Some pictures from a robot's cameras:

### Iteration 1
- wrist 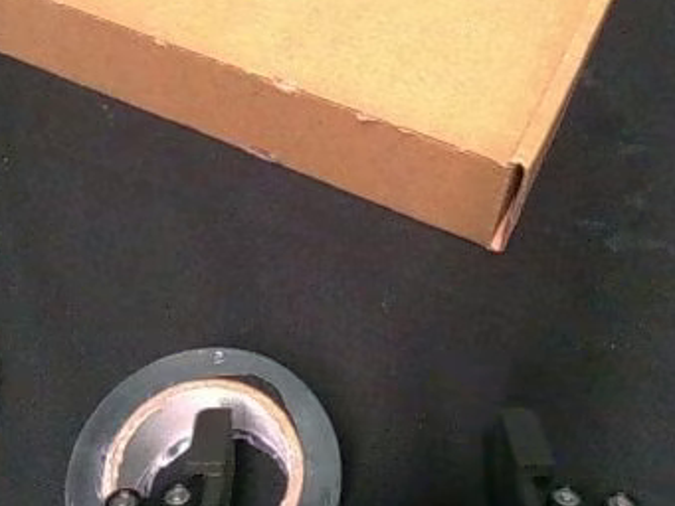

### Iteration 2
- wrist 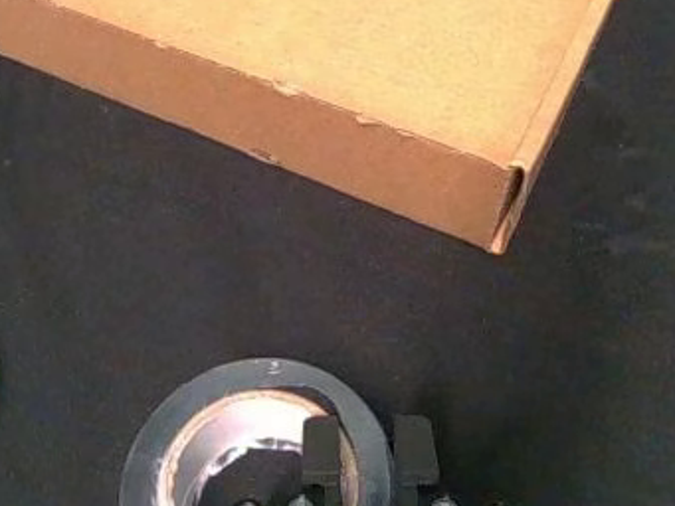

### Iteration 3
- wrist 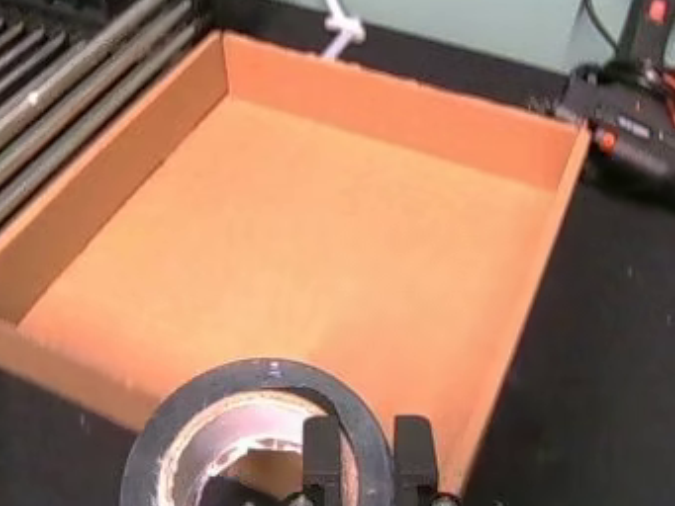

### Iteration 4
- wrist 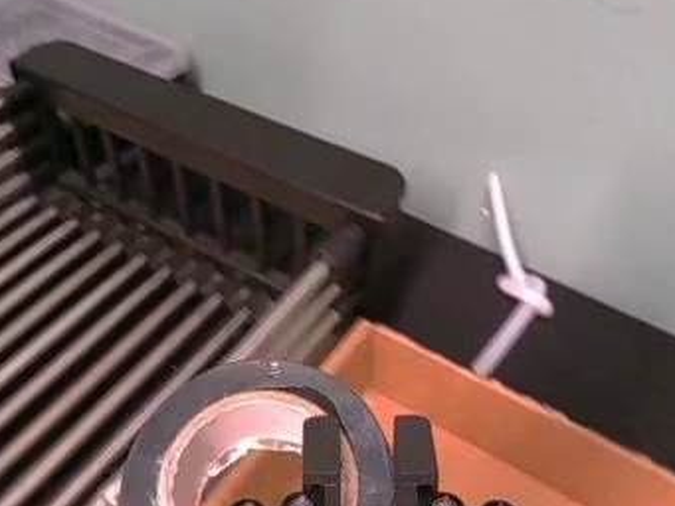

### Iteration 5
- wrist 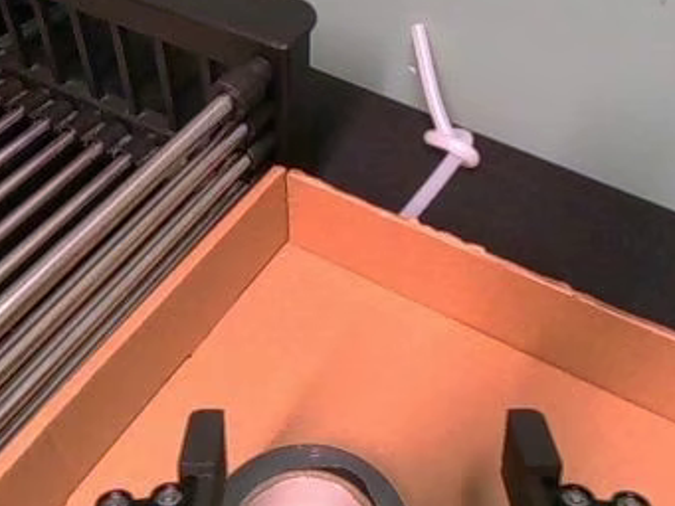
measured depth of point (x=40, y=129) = 348 millimetres
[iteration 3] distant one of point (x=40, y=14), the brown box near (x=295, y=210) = point (x=40, y=14)
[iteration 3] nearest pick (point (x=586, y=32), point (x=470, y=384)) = point (x=470, y=384)
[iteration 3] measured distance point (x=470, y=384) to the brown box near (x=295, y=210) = 120 millimetres
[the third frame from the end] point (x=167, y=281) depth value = 343 millimetres
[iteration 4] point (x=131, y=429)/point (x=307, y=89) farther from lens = point (x=307, y=89)
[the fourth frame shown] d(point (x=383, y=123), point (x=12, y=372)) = 214 millimetres
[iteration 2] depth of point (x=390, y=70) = 269 millimetres
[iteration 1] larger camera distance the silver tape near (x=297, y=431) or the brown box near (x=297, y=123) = the brown box
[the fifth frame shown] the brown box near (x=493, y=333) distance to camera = 288 millimetres
